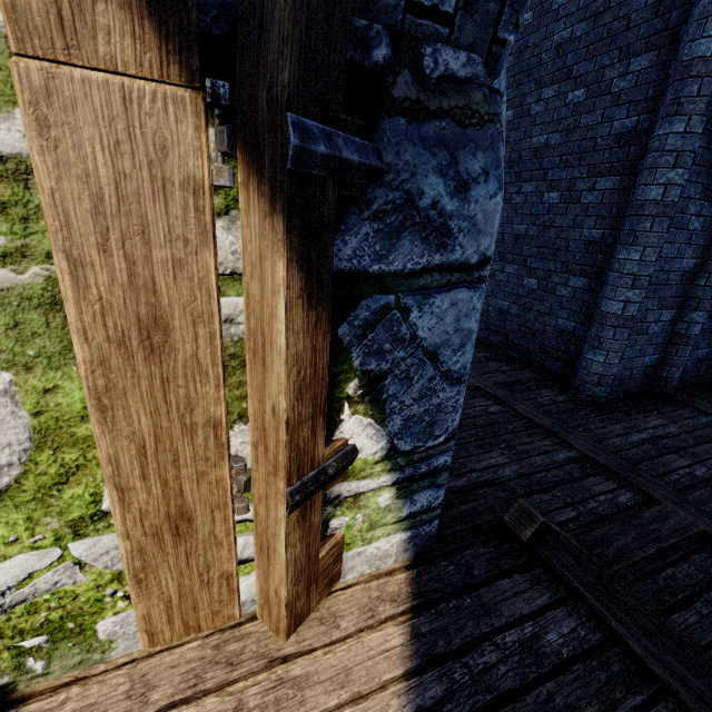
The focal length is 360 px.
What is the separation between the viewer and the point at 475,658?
1649 mm

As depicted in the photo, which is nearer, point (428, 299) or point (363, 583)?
point (428, 299)

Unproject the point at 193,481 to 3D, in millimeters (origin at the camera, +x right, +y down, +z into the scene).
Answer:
(-628, 482, 1372)

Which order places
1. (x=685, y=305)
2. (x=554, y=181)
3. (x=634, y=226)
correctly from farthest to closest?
(x=554, y=181) → (x=685, y=305) → (x=634, y=226)

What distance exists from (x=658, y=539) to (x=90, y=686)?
3.98 meters

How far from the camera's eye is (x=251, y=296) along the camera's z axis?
3.73 feet

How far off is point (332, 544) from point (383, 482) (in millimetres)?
387

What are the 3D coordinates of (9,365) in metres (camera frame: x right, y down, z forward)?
(-1.00, 0.03, 1.03)

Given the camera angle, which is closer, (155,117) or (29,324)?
(155,117)

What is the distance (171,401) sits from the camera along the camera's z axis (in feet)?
4.04

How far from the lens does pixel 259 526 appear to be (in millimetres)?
1487

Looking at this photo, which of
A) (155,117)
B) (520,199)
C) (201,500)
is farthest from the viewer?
(520,199)

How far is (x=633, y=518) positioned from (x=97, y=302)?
4.26m

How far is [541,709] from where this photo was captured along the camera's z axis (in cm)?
149

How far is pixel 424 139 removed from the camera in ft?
4.11

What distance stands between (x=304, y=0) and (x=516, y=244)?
7.15 meters

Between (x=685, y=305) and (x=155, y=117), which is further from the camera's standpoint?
(x=685, y=305)

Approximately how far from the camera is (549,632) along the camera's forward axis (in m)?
1.78

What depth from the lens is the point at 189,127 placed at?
981 millimetres

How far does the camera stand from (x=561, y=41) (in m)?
5.90

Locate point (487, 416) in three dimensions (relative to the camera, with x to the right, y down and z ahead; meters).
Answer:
(1.80, 0.83, 4.85)

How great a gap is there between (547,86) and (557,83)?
21 cm

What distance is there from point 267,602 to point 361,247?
5.27ft
